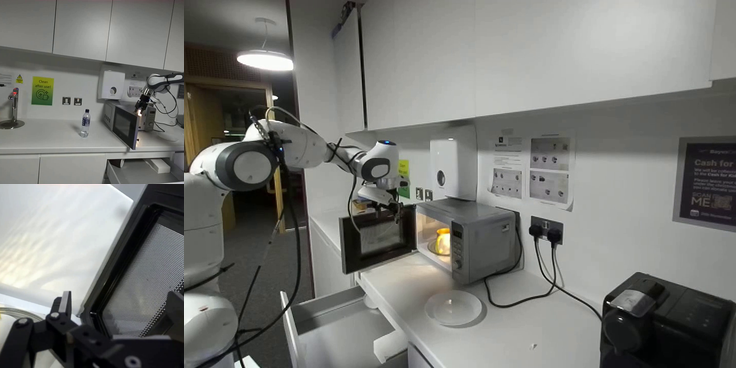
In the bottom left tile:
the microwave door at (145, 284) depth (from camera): 322 mm
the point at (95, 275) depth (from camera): 420 mm
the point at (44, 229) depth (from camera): 336 mm
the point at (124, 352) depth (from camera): 76 mm
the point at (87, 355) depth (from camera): 83 mm
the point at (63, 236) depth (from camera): 352 mm
